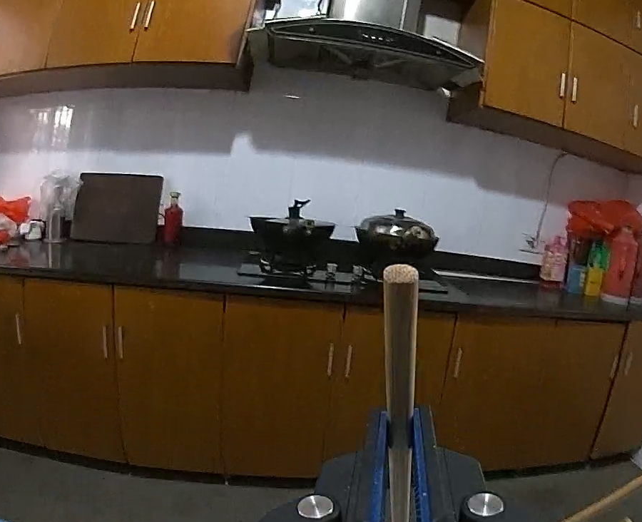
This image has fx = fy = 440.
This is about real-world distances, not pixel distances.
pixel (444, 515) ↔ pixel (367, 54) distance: 171 cm
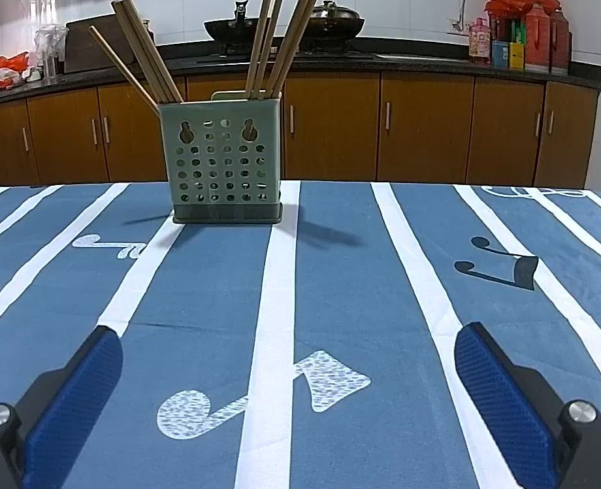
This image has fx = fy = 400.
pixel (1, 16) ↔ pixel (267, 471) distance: 275 cm
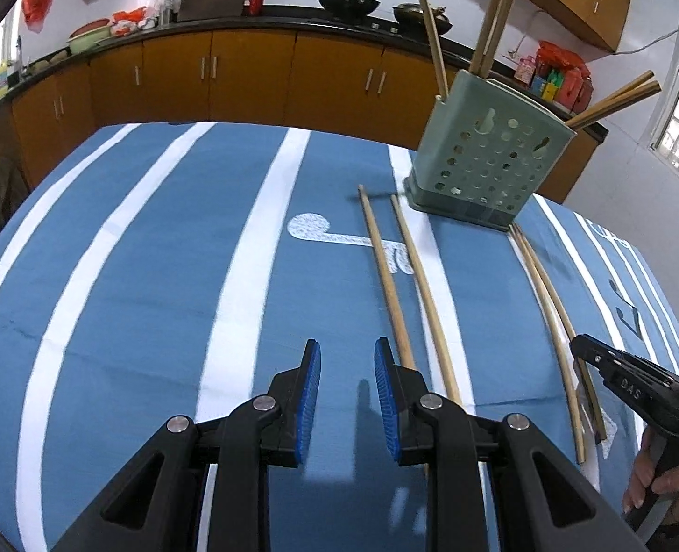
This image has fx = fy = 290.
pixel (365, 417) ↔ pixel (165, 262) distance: 17 cm
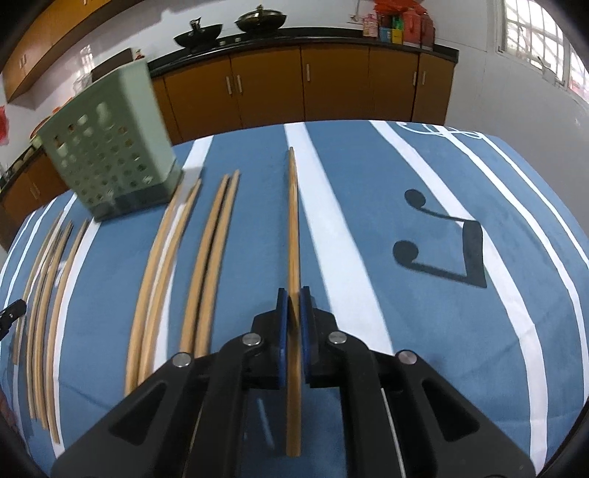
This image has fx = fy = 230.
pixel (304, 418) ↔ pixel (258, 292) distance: 8 cm
